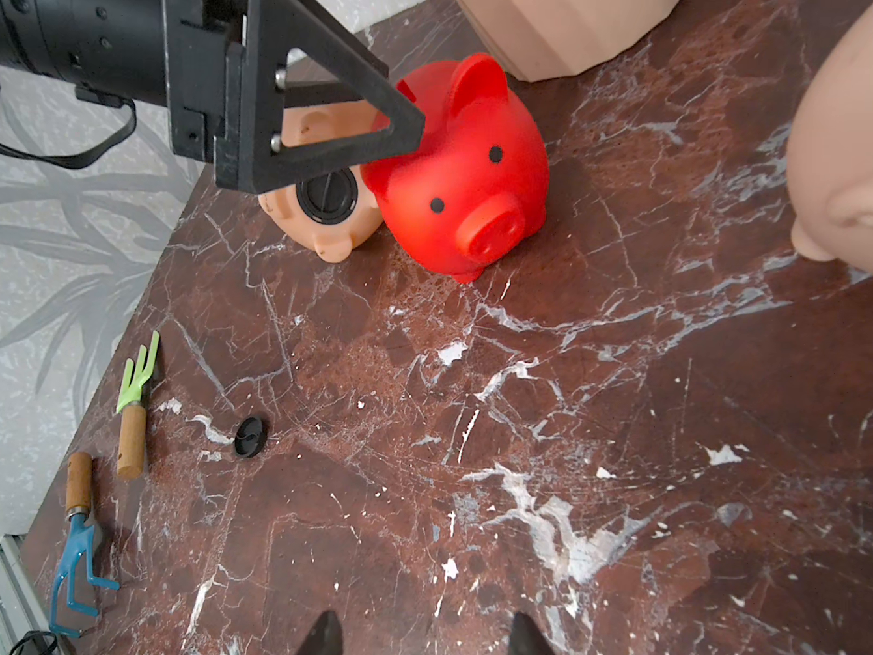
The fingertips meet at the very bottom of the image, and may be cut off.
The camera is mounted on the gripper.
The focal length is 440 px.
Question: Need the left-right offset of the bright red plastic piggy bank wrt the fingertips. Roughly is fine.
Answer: 2 cm right

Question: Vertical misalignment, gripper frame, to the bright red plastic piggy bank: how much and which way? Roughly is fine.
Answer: 7 cm up

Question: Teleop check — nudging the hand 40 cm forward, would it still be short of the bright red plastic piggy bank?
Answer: nope

